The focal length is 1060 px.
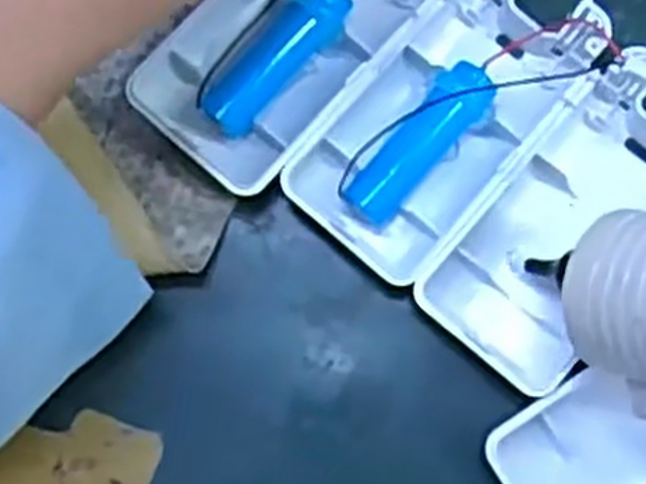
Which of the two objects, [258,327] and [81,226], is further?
[258,327]

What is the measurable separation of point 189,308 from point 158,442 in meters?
0.035

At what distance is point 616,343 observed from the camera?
0.744 feet

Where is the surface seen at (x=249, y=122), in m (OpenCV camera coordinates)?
(-0.019, -0.031, 0.279)

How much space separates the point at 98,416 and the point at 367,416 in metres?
0.069

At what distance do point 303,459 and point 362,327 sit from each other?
0.037 meters

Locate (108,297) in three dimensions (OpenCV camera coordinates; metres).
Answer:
(-0.048, 0.013, 0.247)

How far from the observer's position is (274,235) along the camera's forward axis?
28.5 centimetres

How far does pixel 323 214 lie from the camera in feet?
0.913

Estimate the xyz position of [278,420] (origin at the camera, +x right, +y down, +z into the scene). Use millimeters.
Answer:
(-11, 46, 278)

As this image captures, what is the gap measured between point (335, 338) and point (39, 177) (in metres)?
0.101

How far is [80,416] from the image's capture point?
0.916ft

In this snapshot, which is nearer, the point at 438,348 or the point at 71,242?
the point at 71,242

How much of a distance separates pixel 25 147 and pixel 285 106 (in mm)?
97

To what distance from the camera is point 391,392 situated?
0.280 m

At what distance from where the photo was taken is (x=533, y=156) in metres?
0.277

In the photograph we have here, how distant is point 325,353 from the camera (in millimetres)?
280

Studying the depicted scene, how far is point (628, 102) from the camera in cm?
28.0

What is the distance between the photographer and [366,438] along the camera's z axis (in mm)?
278

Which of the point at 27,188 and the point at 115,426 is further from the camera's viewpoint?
the point at 115,426

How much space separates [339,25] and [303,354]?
0.088 m
